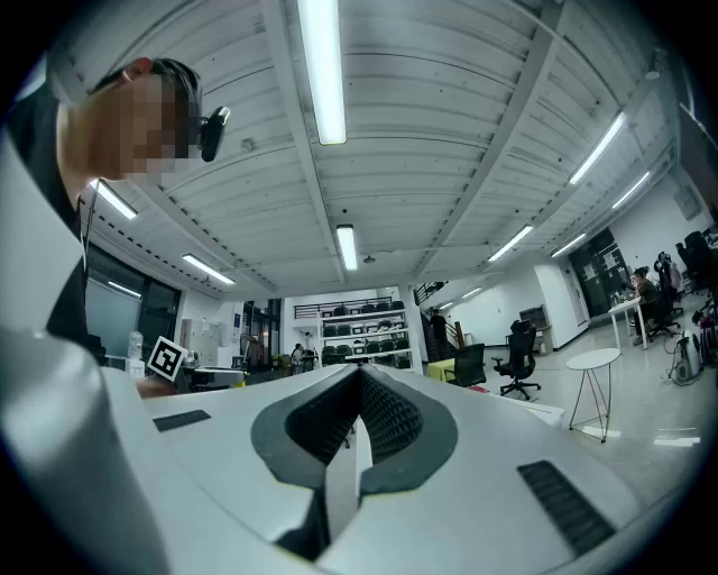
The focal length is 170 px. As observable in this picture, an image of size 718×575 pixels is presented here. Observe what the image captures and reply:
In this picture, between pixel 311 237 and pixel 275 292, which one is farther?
pixel 275 292

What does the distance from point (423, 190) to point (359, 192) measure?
33.18 inches

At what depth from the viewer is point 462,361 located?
2.104 m

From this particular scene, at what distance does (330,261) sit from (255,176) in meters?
2.201

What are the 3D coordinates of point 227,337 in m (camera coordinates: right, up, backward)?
(-3.927, -1.645, -4.139)

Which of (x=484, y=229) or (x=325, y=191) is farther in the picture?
(x=484, y=229)

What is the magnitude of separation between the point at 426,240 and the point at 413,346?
2.371 meters

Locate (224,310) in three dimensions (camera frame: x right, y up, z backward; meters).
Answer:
(-4.311, -0.917, -4.548)

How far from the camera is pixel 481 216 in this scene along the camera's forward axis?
2.482m

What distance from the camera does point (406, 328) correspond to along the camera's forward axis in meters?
3.767

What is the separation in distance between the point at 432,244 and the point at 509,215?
5.280 ft

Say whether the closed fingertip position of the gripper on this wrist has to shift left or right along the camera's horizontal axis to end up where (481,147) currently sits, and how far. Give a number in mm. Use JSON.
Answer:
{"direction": "right", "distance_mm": 1371}

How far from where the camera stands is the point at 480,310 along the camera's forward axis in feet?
17.322

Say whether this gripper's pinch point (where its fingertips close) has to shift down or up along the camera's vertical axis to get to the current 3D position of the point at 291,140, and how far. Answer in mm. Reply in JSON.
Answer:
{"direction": "up", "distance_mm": 1375}

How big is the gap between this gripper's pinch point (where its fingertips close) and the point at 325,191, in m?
2.166

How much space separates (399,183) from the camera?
189.1 centimetres

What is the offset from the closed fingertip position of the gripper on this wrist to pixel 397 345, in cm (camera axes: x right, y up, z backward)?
(81.9, -133.0, -341.8)

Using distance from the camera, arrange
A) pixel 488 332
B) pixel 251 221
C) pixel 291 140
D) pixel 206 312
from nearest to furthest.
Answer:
1. pixel 291 140
2. pixel 251 221
3. pixel 206 312
4. pixel 488 332

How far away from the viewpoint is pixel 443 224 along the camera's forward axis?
2.668 metres

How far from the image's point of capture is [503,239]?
320.3 cm

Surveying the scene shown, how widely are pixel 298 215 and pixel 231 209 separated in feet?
3.087

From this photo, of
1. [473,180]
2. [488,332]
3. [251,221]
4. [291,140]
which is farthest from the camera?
[488,332]

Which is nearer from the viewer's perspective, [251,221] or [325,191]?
[325,191]

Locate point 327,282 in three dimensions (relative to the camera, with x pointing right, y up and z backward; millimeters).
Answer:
(-898, -18, -4524)

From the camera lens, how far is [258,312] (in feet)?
17.782

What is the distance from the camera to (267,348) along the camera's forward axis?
5.584m

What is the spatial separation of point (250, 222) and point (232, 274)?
76.83 inches
